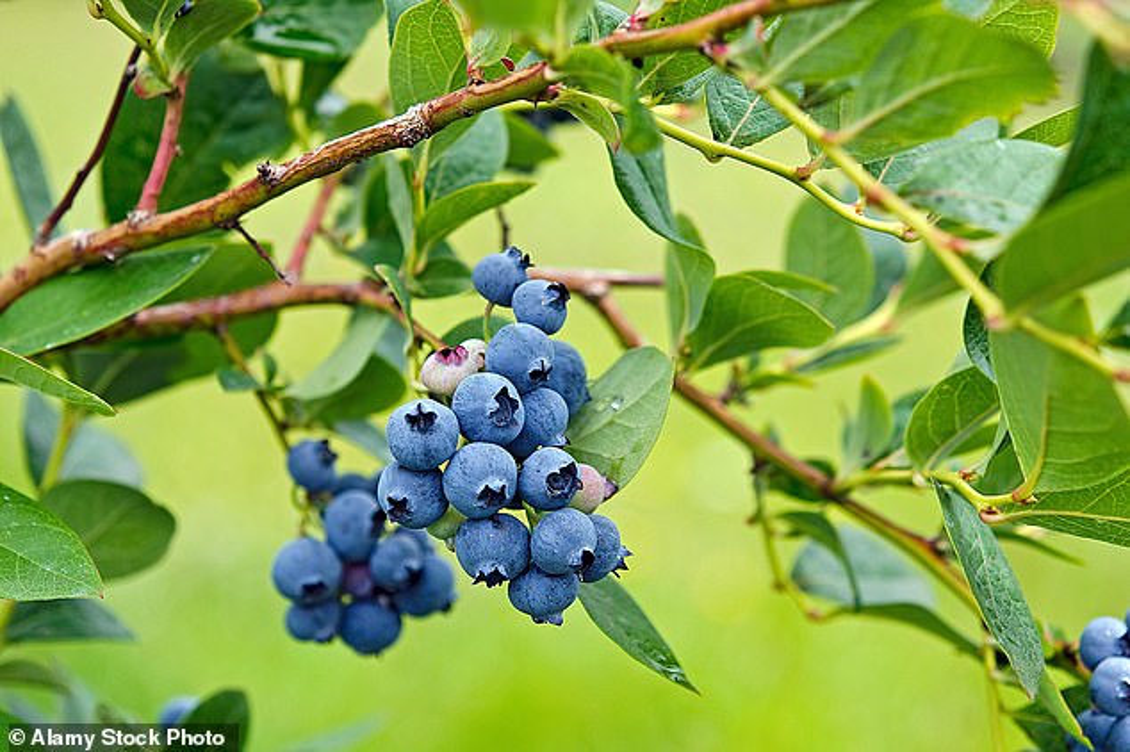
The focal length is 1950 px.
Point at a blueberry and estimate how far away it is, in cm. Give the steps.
Position in the image: (480, 480)
Edges: (457, 508), (505, 449)
Size in pixels = √((505 - 457)² + (508 - 449)²) = 76 px
Real size ≈ 1.5 cm
Depth = focal length × real size / size in pixels = 1950 × 1.5 / 76 = 38.5 cm
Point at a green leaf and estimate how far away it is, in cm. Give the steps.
Position in the image: (995, 588)
Edges: (947, 487), (1038, 690)
Size in pixels = √((1038 - 947)² + (690 - 487)²) = 222 px
Real size ≈ 4.6 cm
Depth = focal length × real size / size in pixels = 1950 × 4.6 / 222 = 40.4 cm
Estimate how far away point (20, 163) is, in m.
0.520
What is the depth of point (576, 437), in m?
0.407
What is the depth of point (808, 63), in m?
0.339
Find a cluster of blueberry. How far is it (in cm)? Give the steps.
Position in the image: (355, 564)
Edges: (296, 444), (393, 642)
Size in pixels = √((393 - 296)² + (642 - 444)²) = 220 px
Real size ≈ 5.7 cm
Depth = focal length × real size / size in pixels = 1950 × 5.7 / 220 = 50.5 cm
